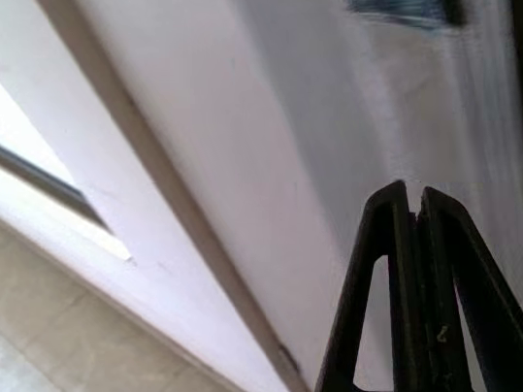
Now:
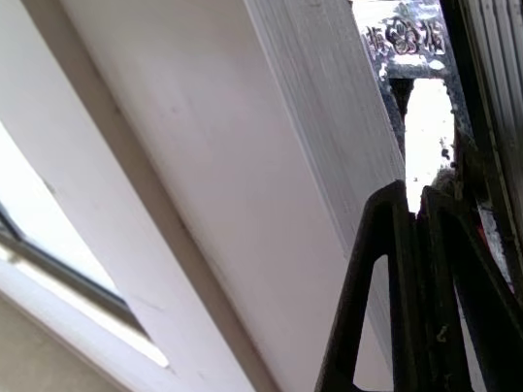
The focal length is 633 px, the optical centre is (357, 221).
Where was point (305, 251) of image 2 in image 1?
[257, 120]
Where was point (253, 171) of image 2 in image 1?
[197, 27]
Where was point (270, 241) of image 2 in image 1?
[220, 111]
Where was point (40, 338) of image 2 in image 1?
[3, 237]
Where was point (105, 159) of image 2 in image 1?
[39, 23]
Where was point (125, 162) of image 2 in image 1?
[62, 26]
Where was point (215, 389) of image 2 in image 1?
[178, 280]
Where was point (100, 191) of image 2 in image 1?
[39, 64]
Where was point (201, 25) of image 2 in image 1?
out of view
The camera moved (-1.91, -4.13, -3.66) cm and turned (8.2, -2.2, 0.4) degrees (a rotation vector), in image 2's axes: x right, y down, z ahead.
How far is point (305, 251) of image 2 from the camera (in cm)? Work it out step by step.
In image 1: (257, 120)
Lens distortion: small
Without the rotation = (257, 120) rotated by (-8.2, 2.2, -0.4) degrees = (283, 212)
Disparity in y = 212 - 251 = -39 px
Pixels from centre = 212 - 221 = -9 px
Depth = (focal length * move down - pixels from centre * move ahead) / disparity = (633 * (-4.13) - (-9) * (-3.66)) / (-39) = (-2614.29 - 32.94) / (-39) = -2647.23 / (-39) = 67.9 cm
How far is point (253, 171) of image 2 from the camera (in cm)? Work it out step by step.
In image 1: (197, 27)
Lens distortion: small
Without the rotation = (197, 27) rotated by (-8.2, 2.2, -0.4) degrees = (226, 125)
Disparity in y = 125 - 171 = -46 px
Pixels from centre = 125 - 221 = -96 px
Depth = (focal length * move down - pixels from centre * move ahead) / disparity = (633 * (-4.13) - (-96) * (-3.66)) / (-46) = (-2614.29 - 351.36) / (-46) = -2965.65 / (-46) = 64.5 cm
